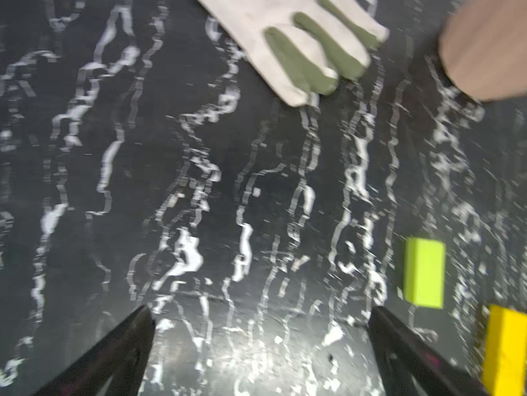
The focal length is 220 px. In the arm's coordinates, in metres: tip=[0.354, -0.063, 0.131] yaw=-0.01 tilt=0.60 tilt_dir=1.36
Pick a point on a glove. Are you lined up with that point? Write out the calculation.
Glove: pixel (285, 52)
Where the gripper would land if lowered straight down: (247, 264)
Offset right in the picture: about 0.038 m
Offset up in the picture: about 0.203 m
Picture right, in the arm's axes = (cos(yaw), sin(yaw)) = (cos(-0.01), sin(-0.01)) = (1.000, -0.010)
Picture up, in the arm's axes = (-sin(yaw), cos(yaw)) = (0.010, 1.000)
Move = offset right * picture right + offset up * picture up = 0.038 * (1.000, -0.010) + 0.203 * (0.010, 1.000) = (0.040, 0.203) m
Target = tip + move = (0.354, -0.063) + (0.040, 0.203) = (0.394, 0.140) m
Length of the move = sqrt(0.040^2 + 0.203^2) = 0.207 m
Lined up (within 0.02 m)? 0.207 >= 0.02, so no
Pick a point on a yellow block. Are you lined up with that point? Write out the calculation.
Yellow block: pixel (509, 323)
Where the gripper would land if lowered straight down: (247, 264)
Offset right in the picture: about 0.267 m
Offset up in the picture: about -0.058 m
Picture right, in the arm's axes = (cos(yaw), sin(yaw)) = (cos(-0.01), sin(-0.01)) = (1.000, -0.010)
Picture up, in the arm's axes = (-sin(yaw), cos(yaw)) = (0.010, 1.000)
Move = offset right * picture right + offset up * picture up = 0.267 * (1.000, -0.010) + (-0.058) * (0.010, 1.000) = (0.266, -0.061) m
Target = tip + move = (0.354, -0.063) + (0.266, -0.061) = (0.620, -0.124) m
Length of the move = sqrt(0.266^2 + (-0.061)^2) = 0.273 m
Lined up (within 0.02 m)? 0.273 >= 0.02, so no
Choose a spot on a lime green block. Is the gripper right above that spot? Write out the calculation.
Lime green block: pixel (425, 252)
Where the gripper would land if lowered straight down: (247, 264)
Offset right in the picture: about 0.178 m
Offset up in the picture: about 0.010 m
Picture right, in the arm's axes = (cos(yaw), sin(yaw)) = (cos(-0.01), sin(-0.01)) = (1.000, -0.010)
Picture up, in the arm's axes = (-sin(yaw), cos(yaw)) = (0.010, 1.000)
Move = offset right * picture right + offset up * picture up = 0.178 * (1.000, -0.010) + 0.010 * (0.010, 1.000) = (0.178, 0.008) m
Target = tip + move = (0.354, -0.063) + (0.178, 0.008) = (0.532, -0.055) m
Length of the move = sqrt(0.178^2 + 0.008^2) = 0.178 m
Lined up (within 0.02 m)? 0.178 >= 0.02, so no
